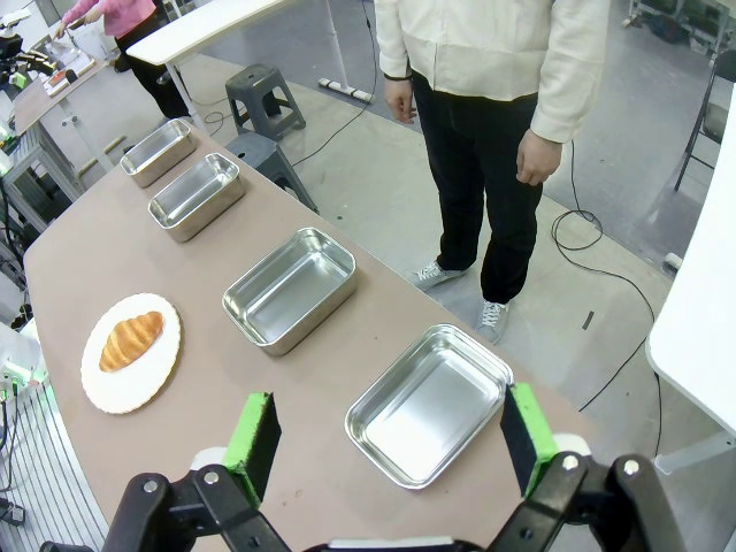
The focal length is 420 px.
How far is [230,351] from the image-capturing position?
0.59m

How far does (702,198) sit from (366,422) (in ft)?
7.06

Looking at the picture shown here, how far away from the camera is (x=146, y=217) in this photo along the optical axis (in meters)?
0.81

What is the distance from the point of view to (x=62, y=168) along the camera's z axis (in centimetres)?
199.3

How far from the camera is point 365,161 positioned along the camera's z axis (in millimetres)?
2138

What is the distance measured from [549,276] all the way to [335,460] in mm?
1353

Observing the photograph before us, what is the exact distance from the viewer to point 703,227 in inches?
22.40

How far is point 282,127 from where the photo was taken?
7.763 feet

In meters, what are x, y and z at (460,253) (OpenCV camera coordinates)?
(0.338, -0.116, 1.497)

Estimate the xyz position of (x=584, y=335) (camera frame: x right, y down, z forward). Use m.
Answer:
(0.815, 0.189, 1.412)

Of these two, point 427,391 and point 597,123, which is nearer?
point 427,391

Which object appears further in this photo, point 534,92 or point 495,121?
point 495,121

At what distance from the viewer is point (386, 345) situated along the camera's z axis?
1.834 ft

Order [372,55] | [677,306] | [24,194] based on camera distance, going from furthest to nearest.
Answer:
[372,55] → [24,194] → [677,306]

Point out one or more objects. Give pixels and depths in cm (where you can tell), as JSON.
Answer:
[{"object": "grey plastic stool", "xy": [267, 98]}, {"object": "bench", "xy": [207, 345], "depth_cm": 60.7}]

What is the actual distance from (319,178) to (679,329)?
1889 mm

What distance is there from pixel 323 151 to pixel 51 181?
1.90 meters

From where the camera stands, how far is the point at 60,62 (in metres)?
1.64
